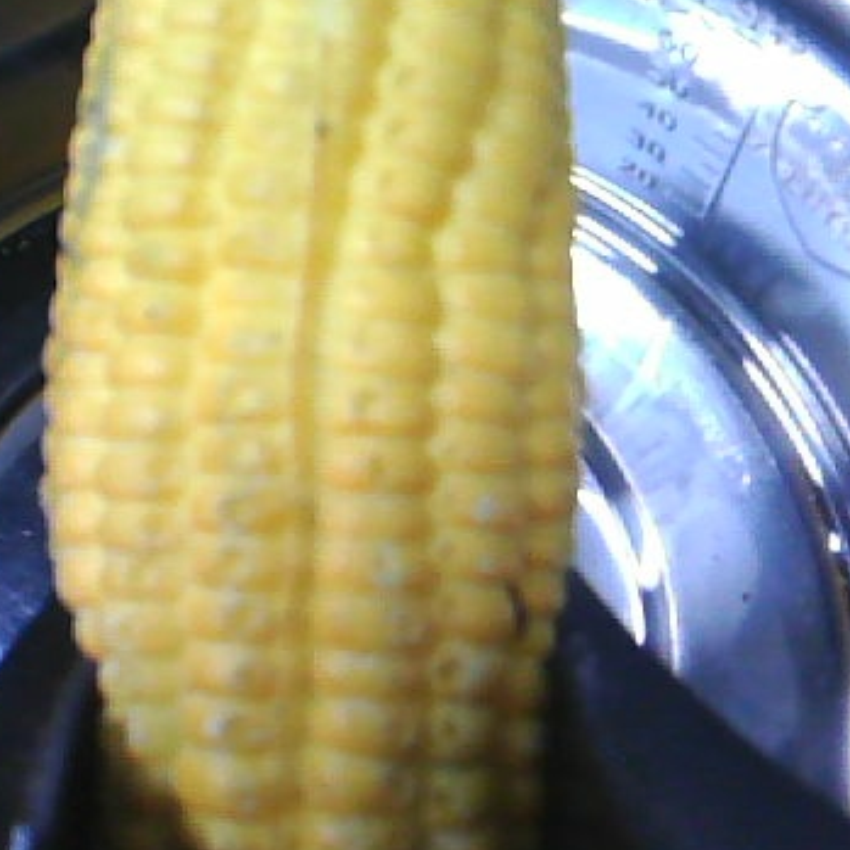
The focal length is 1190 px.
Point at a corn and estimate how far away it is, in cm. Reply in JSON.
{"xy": [310, 478], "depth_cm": 8.2}
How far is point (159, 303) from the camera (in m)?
0.086
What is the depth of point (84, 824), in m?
0.080
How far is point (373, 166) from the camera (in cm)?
8.6
